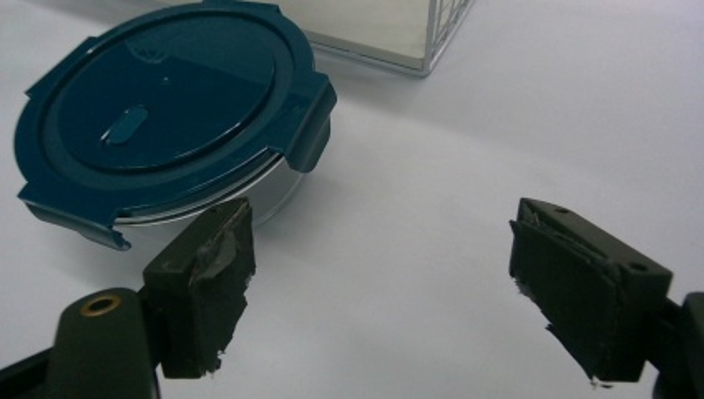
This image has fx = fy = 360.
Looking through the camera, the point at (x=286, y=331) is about 17.8 cm away.
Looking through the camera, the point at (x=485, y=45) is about 27.7 cm away.
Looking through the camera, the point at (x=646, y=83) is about 24.4 cm away.
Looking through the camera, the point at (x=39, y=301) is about 19.8 cm away.
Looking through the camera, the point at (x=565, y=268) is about 7.6 cm away.
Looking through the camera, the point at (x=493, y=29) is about 28.8 cm away.
